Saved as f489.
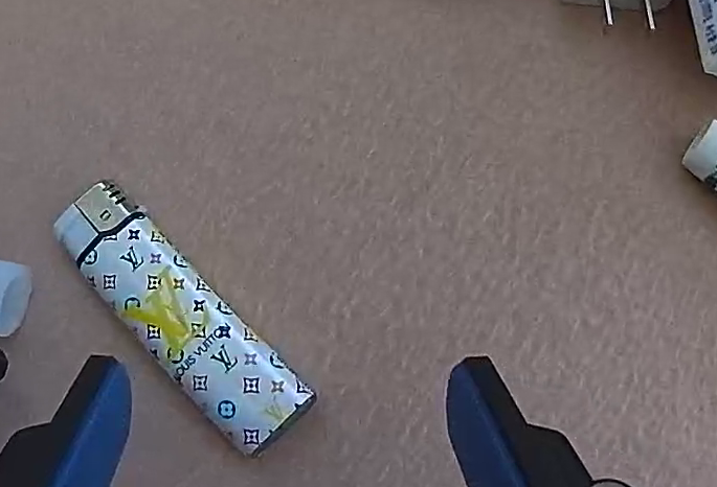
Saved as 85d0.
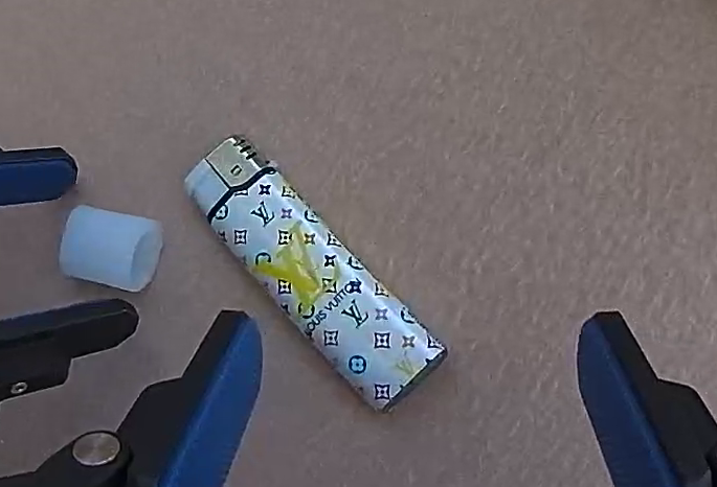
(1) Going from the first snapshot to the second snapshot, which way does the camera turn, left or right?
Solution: left
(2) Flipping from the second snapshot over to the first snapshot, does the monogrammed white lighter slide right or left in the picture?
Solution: left
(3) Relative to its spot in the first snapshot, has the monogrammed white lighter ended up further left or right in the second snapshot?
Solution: right
